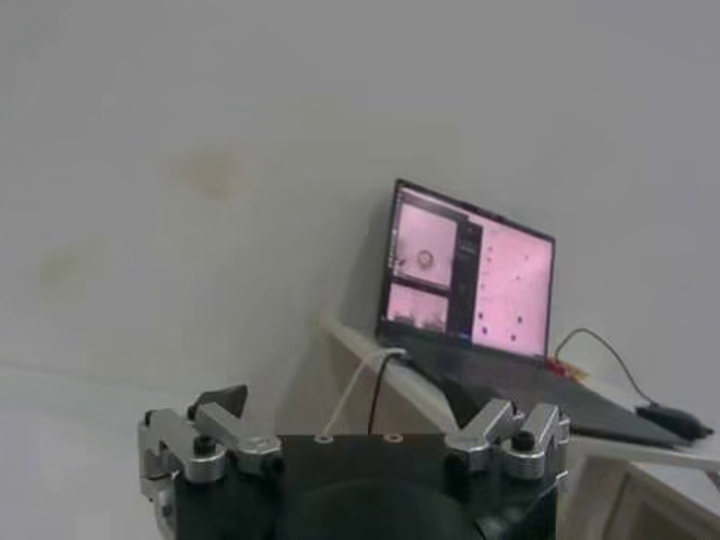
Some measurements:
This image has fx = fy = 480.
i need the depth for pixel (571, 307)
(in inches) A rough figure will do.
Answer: Approximately 39 in.
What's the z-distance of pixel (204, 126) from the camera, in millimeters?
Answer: Approximately 663 mm.
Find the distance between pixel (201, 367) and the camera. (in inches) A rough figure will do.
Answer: Approximately 28 in.
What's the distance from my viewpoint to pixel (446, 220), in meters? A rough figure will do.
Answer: Approximately 0.82 m.
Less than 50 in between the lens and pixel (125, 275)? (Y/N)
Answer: Y.
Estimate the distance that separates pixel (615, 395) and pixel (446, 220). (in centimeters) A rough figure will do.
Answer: Approximately 45 cm.
